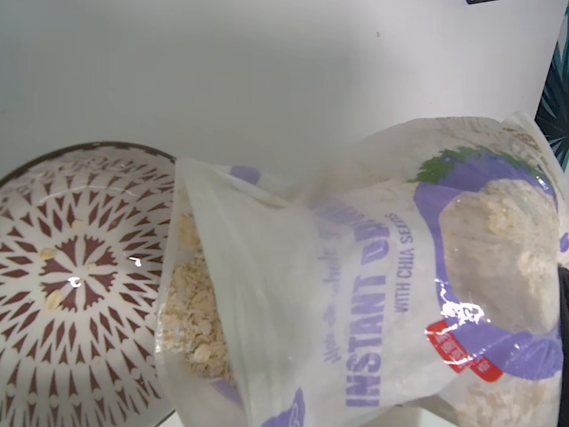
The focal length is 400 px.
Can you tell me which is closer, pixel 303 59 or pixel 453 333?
pixel 453 333

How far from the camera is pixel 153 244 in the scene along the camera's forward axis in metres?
0.194

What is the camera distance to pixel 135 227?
189 millimetres

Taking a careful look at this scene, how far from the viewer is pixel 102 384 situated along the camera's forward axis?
0.175 meters

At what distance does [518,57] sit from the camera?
0.560 metres

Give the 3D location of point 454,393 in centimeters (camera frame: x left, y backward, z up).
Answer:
(-5.9, -14.1, -5.8)

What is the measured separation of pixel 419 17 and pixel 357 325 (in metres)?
0.329

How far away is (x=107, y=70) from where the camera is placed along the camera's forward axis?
0.185 m

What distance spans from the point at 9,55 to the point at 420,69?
1.095 feet

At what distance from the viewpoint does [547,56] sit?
640mm

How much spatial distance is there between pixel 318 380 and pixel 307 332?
0.017m

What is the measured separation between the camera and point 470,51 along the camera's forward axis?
17.83 inches

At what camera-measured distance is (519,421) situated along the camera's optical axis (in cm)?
15.3

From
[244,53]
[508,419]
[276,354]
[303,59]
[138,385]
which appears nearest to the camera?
[276,354]

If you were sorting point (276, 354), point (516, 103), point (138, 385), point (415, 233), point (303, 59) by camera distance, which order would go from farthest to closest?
point (516, 103), point (303, 59), point (138, 385), point (415, 233), point (276, 354)

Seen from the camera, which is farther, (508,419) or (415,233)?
(508,419)

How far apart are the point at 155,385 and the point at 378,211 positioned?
12.5cm

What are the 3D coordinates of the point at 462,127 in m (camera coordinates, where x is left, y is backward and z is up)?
(-0.078, -0.181, 0.035)

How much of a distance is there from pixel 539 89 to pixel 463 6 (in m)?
0.311

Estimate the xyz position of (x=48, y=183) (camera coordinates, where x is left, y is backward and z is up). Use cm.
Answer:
(8.5, -14.1, 1.0)

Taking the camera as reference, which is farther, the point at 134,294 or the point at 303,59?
the point at 303,59

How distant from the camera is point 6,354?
0.153 meters

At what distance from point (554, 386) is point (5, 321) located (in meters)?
0.215
